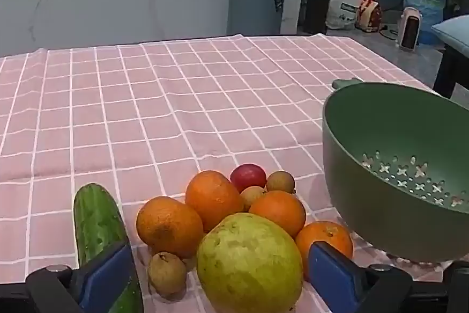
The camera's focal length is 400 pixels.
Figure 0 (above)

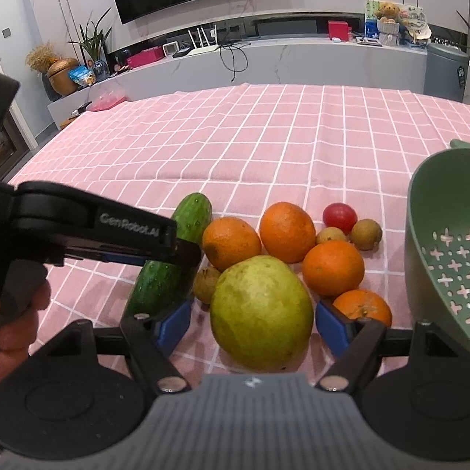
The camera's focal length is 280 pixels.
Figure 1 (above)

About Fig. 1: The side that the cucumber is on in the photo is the left.
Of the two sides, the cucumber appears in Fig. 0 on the left.
